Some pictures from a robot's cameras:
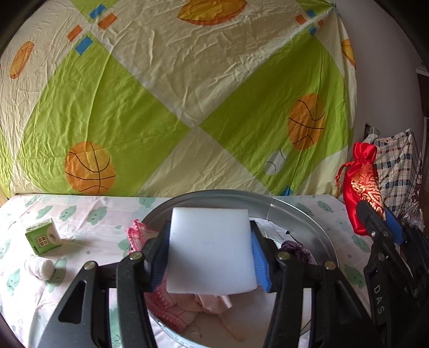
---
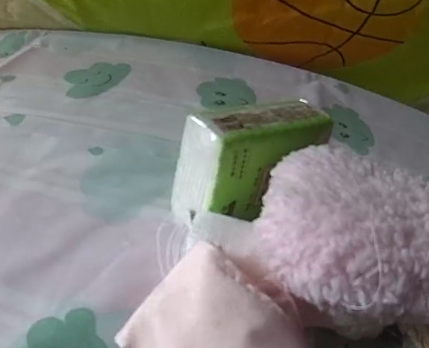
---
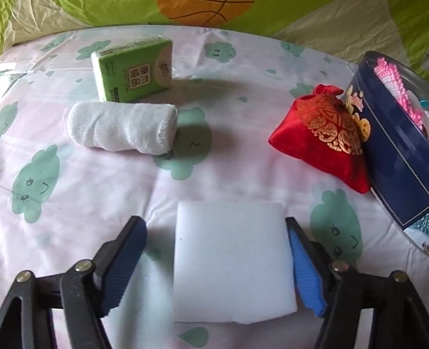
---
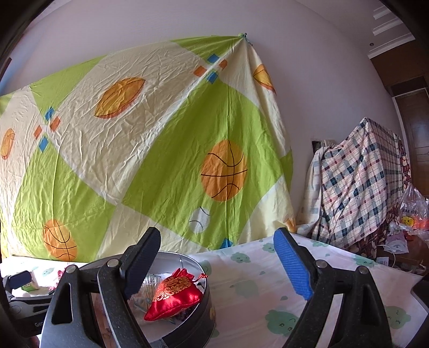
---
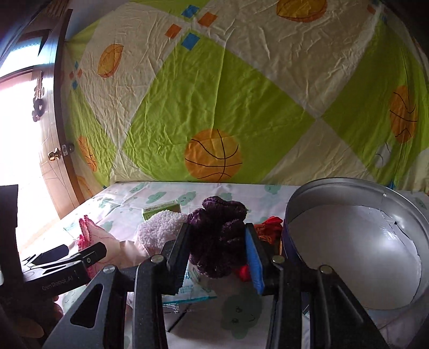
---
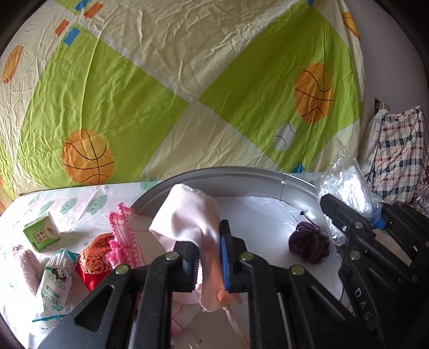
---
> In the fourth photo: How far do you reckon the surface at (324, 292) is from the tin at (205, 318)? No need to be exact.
16 centimeters
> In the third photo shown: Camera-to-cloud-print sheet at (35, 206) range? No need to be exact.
12 centimeters
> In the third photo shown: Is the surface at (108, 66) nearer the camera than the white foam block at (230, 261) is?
Nope
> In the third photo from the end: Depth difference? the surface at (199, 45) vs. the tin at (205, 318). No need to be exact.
27 centimeters
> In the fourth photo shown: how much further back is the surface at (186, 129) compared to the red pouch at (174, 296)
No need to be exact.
27 centimeters
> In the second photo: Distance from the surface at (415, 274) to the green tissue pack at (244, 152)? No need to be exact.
7 centimeters
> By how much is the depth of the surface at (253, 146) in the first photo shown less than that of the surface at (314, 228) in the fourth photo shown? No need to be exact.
10 centimeters
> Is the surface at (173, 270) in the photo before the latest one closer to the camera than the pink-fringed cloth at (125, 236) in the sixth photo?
Yep
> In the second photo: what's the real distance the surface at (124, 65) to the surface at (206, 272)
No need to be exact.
24 centimeters
